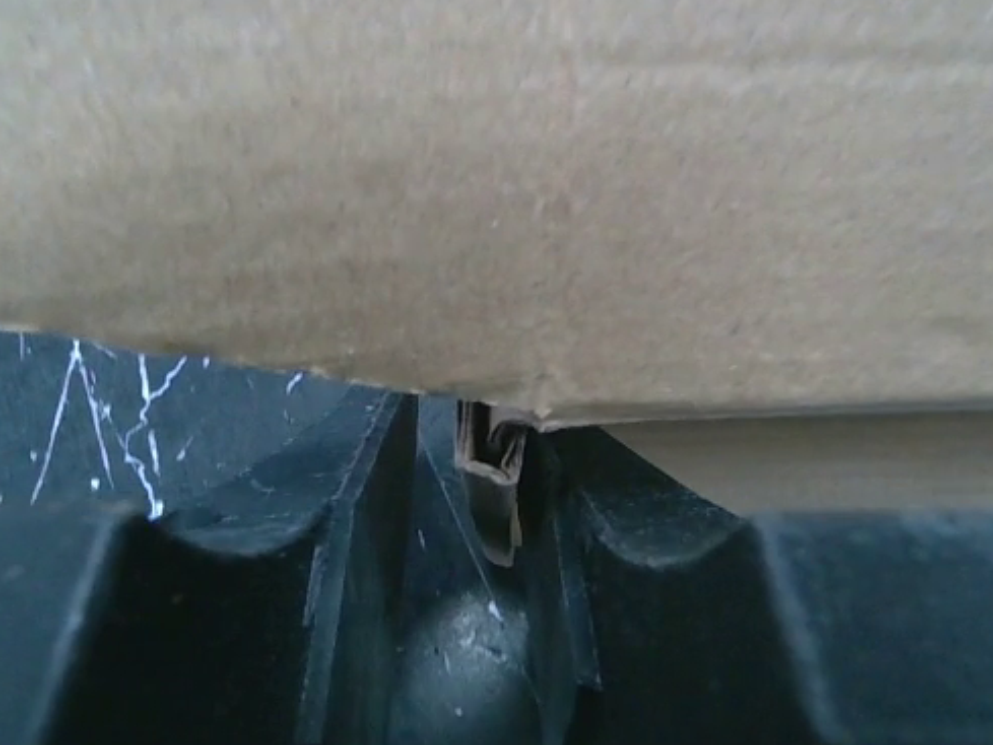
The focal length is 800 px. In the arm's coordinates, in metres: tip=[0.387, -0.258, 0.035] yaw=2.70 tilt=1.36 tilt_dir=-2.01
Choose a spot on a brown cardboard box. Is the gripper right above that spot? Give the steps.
Brown cardboard box: at (563, 104)
Spot straight below the gripper: (460, 378)
Offset right in the image ≈ 0.012 m
Offset up in the image ≈ -0.013 m (measured parallel to the ground, though from here the point appears above the landing spot)
Image right, in the arm's axes = (cos(yaw), sin(yaw)) = (cos(2.70), sin(2.70)) = (-0.904, 0.427)
Image up, in the arm's axes = (-sin(yaw), cos(yaw)) = (-0.427, -0.904)
Move = offset right × image right + offset up × image up = 0.012 × (-0.904, 0.427) + (-0.013) × (-0.427, -0.904) = (-0.005, 0.017) m
New position = tip + move = (0.387, -0.258) + (-0.005, 0.017) = (0.382, -0.241) m
Length of the move = √((-0.005)² + 0.017²) = 0.018 m
Lined up (within 0.02 m)? 0.018 < 0.02, so yes
